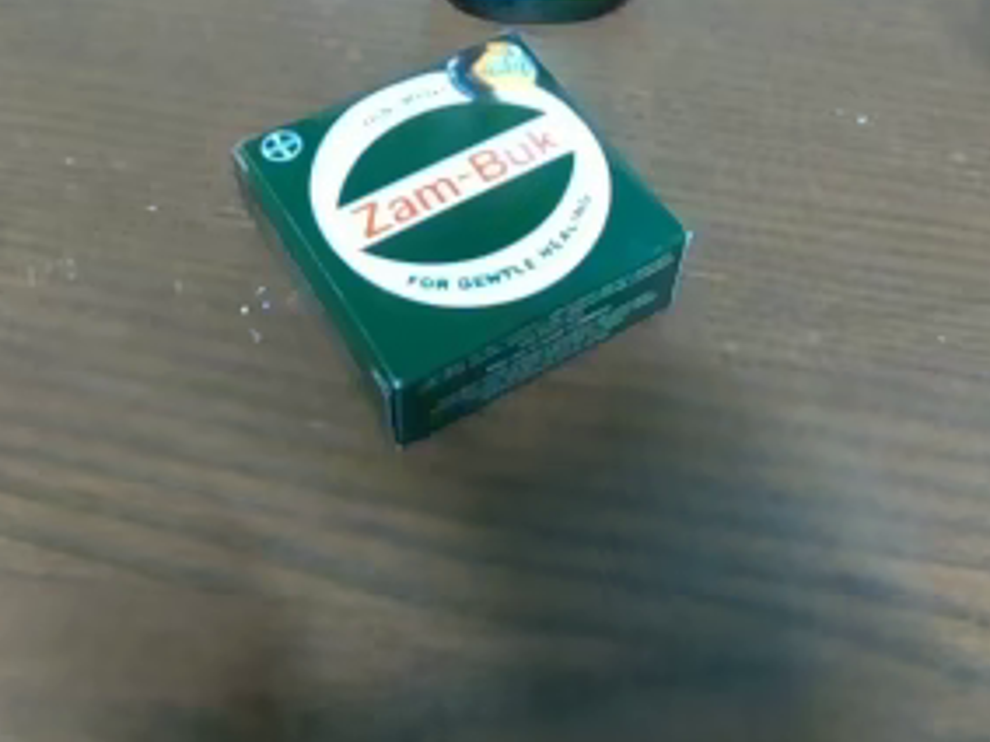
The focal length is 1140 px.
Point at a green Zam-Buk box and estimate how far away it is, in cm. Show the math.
Position in the image: (481, 239)
Edges: (396, 80), (550, 367)
Apparent span = √((550 - 396)² + (367 - 80)²) = 326 px
Physical span ≈ 6.5 cm
Depth = focal length · physical span / apparent span = 1140 · 6.5 / 326 = 22.7 cm
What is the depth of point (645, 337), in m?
0.228
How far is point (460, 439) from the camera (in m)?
0.215
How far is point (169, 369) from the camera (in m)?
0.221
